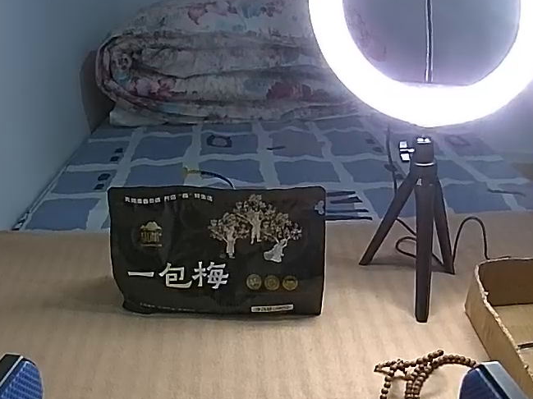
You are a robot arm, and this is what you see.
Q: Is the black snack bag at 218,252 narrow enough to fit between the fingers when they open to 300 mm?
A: yes
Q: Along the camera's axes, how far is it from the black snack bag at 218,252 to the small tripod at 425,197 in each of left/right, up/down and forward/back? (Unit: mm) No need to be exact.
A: 231 to the right; 61 up; 3 back
